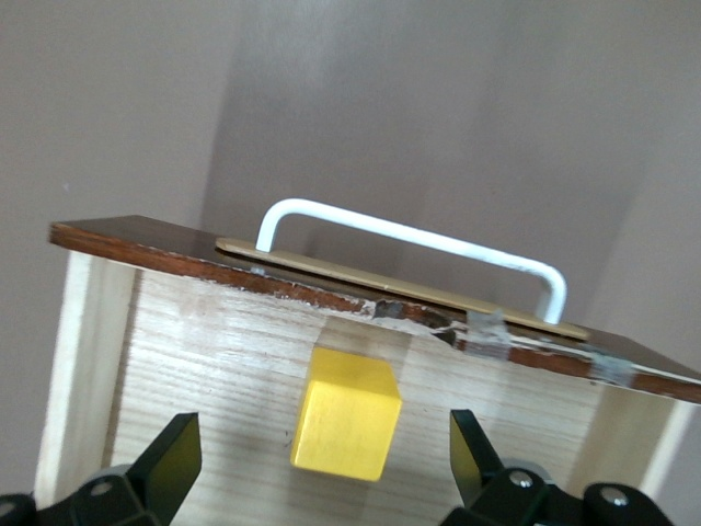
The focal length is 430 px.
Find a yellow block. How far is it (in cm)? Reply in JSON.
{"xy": [352, 404], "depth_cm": 21.1}
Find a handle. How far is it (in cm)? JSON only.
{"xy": [551, 306], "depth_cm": 22.5}
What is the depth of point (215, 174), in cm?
34.1
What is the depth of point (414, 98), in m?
0.33
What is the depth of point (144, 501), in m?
0.11
